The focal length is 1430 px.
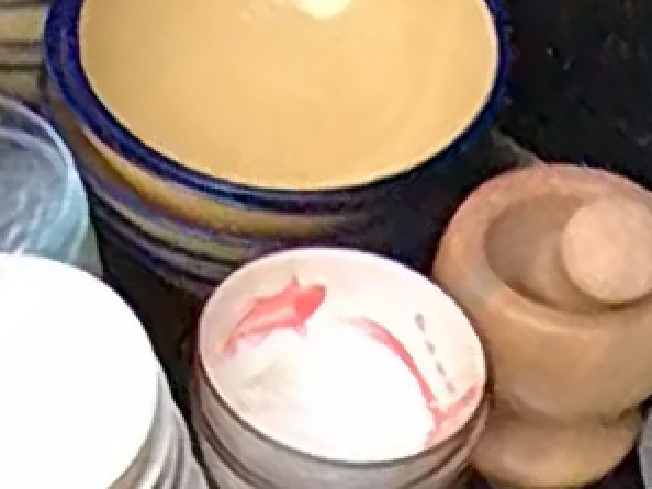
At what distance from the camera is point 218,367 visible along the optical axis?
1.831ft

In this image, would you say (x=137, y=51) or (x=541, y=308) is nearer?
(x=541, y=308)

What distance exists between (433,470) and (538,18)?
21.6 centimetres

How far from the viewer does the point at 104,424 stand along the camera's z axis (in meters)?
0.467

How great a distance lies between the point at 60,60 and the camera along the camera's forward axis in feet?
1.995

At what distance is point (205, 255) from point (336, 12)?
0.436ft

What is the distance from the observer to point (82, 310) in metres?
0.489

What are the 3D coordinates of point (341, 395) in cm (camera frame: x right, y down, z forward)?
(0.6, 6.2, 58.8)

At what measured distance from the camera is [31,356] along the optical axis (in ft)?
1.562

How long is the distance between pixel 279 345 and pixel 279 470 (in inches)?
2.96

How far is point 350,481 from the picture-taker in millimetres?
531

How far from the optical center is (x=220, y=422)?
530 mm

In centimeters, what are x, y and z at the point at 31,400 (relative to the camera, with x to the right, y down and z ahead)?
(-9.8, 5.2, 46.9)

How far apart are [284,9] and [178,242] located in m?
0.128

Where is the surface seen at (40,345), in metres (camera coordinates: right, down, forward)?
(-0.096, 0.034, 0.478)

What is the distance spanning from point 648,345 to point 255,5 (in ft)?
0.790

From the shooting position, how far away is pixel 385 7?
65.3cm

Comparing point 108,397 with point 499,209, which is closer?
point 108,397

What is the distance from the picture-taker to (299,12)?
66.5 centimetres

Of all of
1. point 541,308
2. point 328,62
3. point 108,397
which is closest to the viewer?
point 108,397

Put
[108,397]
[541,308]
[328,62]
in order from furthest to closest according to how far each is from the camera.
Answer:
[328,62] → [541,308] → [108,397]

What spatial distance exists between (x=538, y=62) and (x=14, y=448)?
30.9 cm
